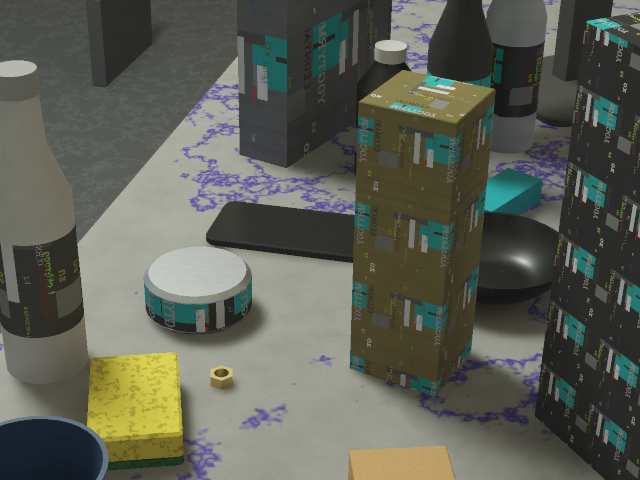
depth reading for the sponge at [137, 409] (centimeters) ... 79.0
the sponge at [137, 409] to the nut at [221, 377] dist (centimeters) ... 8.3
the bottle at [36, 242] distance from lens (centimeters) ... 80.2
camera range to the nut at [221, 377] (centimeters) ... 85.4
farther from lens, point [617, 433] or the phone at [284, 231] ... phone at [284, 231]
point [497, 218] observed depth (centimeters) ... 102.5
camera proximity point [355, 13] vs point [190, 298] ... point [190, 298]
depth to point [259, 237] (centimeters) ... 103.7
